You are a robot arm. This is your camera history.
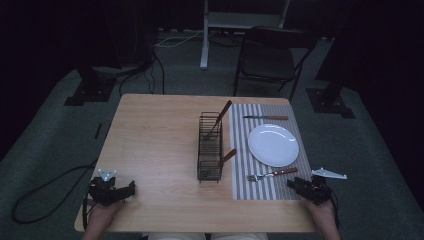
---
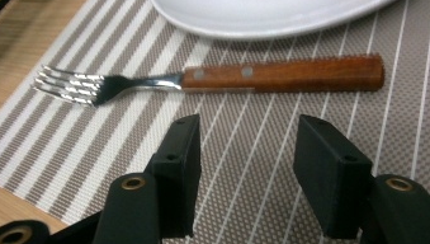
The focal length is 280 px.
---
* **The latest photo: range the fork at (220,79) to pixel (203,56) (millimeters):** 31
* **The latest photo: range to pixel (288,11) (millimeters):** 158
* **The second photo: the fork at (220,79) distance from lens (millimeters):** 148
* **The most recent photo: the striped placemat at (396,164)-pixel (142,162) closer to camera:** striped placemat at (396,164)
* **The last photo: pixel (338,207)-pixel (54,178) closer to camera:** pixel (338,207)
